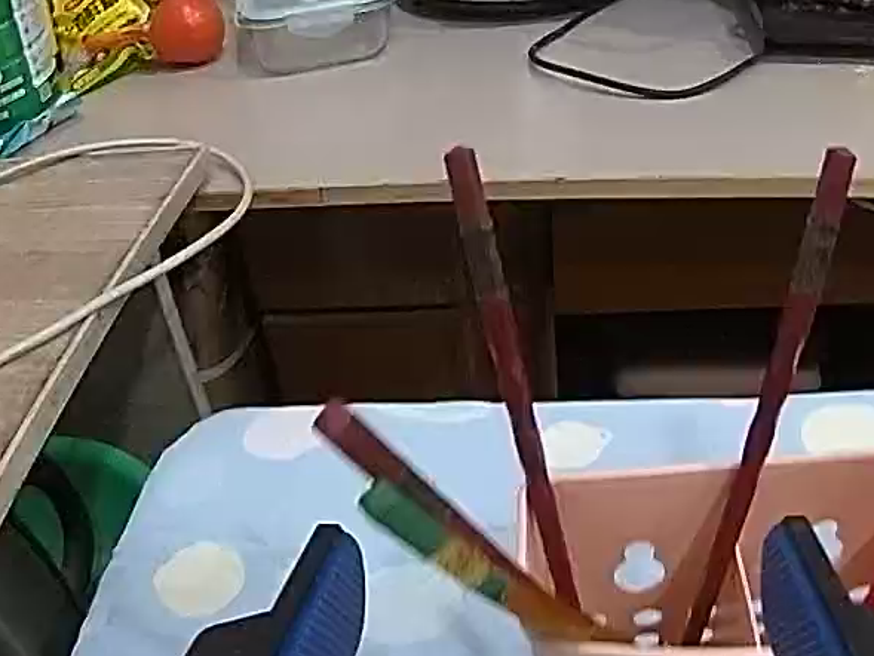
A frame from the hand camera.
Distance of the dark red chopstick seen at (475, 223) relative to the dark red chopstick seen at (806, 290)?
8.9 centimeters

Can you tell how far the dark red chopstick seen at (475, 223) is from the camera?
23.2 centimeters

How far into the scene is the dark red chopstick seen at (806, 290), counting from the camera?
23.7 centimeters

